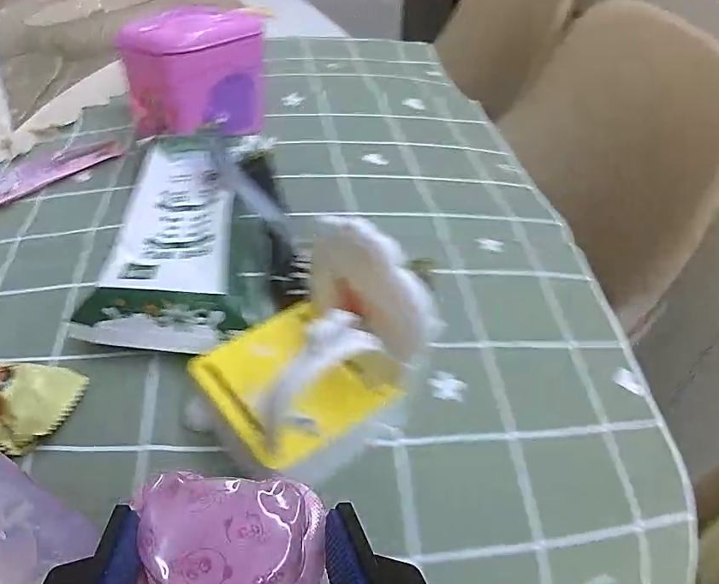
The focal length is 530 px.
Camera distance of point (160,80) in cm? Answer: 28.8cm
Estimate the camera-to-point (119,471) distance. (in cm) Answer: 17.4cm
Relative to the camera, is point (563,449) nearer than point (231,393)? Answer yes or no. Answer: No
